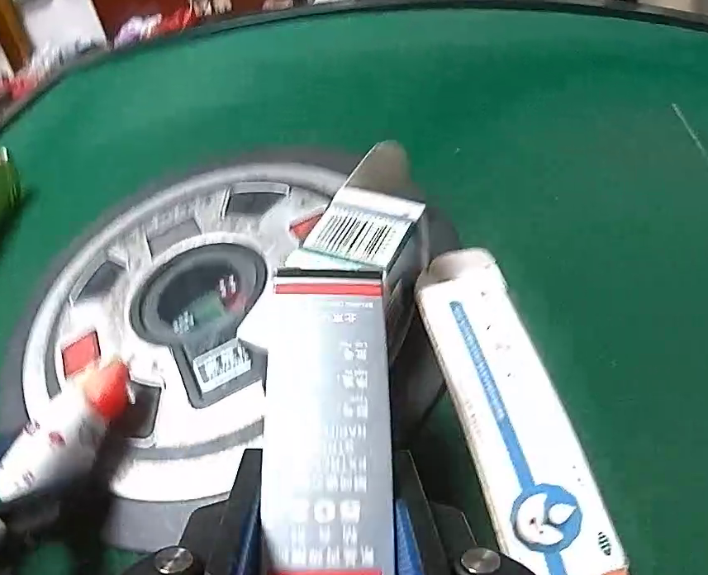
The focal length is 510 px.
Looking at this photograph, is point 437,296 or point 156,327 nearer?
point 437,296

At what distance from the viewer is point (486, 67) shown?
34.8cm

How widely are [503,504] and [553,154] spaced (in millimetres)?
201

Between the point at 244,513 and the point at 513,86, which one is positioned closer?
the point at 244,513

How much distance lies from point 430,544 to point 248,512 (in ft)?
0.114

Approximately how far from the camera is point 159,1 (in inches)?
80.09

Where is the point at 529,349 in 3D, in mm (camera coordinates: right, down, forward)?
(56, 19, 154)

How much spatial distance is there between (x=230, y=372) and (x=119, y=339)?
0.063 m

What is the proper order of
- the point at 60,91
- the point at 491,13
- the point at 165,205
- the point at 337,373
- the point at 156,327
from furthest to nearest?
1. the point at 60,91
2. the point at 491,13
3. the point at 165,205
4. the point at 156,327
5. the point at 337,373

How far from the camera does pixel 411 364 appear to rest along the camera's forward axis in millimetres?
180

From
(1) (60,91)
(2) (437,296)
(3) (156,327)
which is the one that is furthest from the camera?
(1) (60,91)

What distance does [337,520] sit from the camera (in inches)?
3.51

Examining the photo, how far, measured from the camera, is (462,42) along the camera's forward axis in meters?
0.391

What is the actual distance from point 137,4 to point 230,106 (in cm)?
230.6

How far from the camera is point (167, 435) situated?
17.3cm

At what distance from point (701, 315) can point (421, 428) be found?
0.127 m

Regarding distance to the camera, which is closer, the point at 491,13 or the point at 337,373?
the point at 337,373

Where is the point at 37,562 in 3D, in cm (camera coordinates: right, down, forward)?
(-11.7, 10.0, 14.2)

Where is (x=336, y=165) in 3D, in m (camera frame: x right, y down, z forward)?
(-0.009, -0.067, 0.276)

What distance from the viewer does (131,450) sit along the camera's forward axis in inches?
6.72

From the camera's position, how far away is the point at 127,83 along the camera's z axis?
0.467 meters

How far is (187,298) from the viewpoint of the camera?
22.1cm

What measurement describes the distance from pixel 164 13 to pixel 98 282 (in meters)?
2.392
